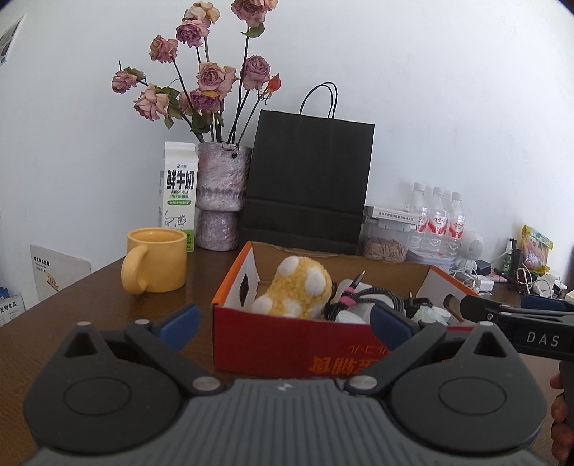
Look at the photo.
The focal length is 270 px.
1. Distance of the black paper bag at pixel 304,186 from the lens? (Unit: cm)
It's 56.1 cm away.
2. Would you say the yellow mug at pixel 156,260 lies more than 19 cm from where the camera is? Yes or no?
Yes
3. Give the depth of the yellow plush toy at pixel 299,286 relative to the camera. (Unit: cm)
I'd estimate 25.4 cm.
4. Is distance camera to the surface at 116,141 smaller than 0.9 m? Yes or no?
Yes
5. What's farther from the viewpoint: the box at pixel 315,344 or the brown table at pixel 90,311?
That's the brown table.
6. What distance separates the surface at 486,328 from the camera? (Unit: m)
The camera is 0.077 m from the surface at 486,328.
